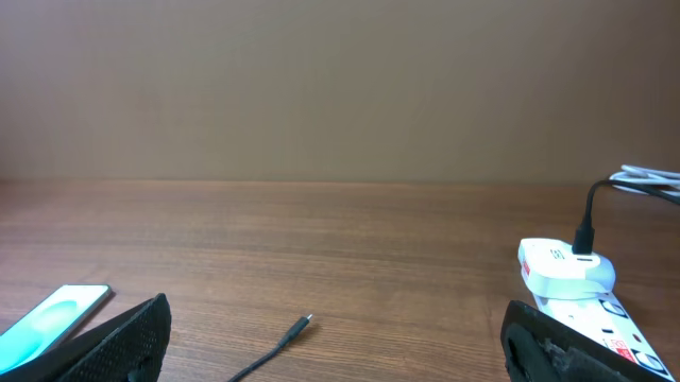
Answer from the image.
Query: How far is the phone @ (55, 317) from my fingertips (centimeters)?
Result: Around 41.0 centimeters
